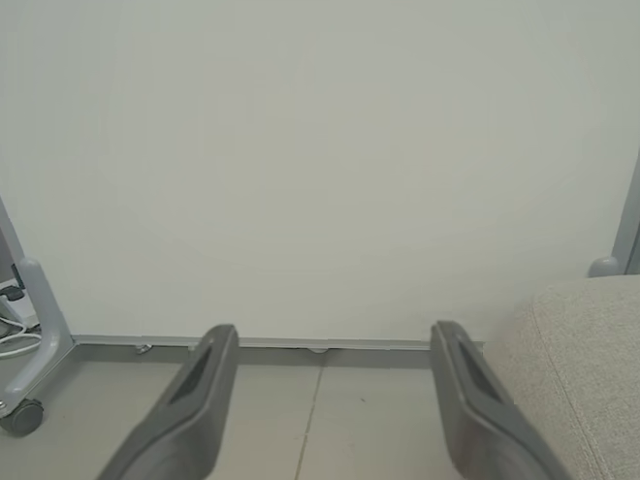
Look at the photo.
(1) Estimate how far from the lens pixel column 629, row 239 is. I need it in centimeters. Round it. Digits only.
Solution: 70
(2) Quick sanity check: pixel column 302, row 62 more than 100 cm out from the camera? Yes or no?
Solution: no
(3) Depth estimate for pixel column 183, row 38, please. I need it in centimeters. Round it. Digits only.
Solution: 63
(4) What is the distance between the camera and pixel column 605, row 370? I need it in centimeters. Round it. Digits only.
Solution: 34
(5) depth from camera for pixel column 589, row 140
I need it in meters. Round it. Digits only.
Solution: 0.64
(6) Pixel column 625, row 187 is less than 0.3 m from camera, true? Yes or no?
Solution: no
